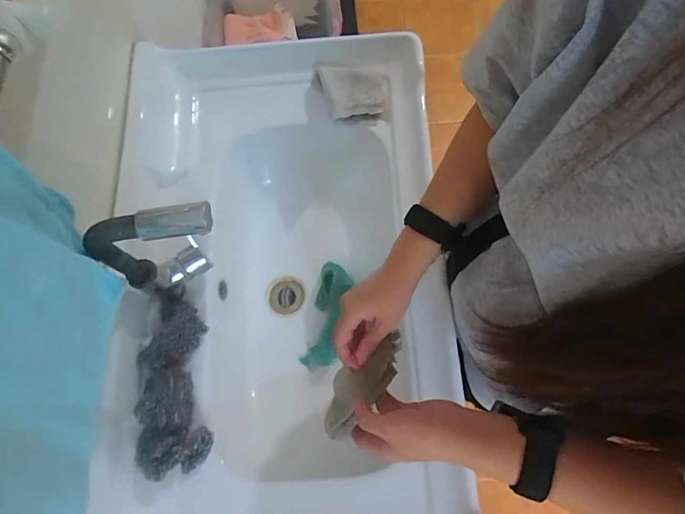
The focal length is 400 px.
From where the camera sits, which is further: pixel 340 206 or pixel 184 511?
pixel 340 206

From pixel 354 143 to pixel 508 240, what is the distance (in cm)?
36.6

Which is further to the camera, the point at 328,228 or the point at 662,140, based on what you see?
the point at 328,228

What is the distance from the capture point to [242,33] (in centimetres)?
103.6

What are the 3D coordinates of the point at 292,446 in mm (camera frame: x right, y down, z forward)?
(-72, 274, 581)

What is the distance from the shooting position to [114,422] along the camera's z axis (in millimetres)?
501

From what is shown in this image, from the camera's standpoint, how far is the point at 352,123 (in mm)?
664

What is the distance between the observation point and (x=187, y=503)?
516mm

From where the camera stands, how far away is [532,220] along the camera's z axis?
285 mm

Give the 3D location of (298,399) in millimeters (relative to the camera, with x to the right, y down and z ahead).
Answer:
(-71, 228, 646)

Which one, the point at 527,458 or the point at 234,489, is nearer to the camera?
the point at 527,458

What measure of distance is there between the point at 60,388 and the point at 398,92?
0.598 meters

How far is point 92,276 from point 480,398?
45.8cm

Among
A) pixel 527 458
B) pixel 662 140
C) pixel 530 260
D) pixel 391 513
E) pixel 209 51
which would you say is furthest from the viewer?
pixel 209 51

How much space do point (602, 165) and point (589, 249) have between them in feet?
0.161

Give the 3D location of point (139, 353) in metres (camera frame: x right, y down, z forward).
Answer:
(-0.283, 0.134, 0.563)

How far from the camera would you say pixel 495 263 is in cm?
40.0

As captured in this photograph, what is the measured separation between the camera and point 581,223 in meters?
0.253

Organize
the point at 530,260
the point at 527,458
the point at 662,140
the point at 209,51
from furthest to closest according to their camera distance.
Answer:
1. the point at 209,51
2. the point at 527,458
3. the point at 530,260
4. the point at 662,140

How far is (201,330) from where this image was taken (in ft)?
1.863

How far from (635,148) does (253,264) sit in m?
0.598

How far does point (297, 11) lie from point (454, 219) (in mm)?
894

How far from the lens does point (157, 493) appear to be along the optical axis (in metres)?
0.514
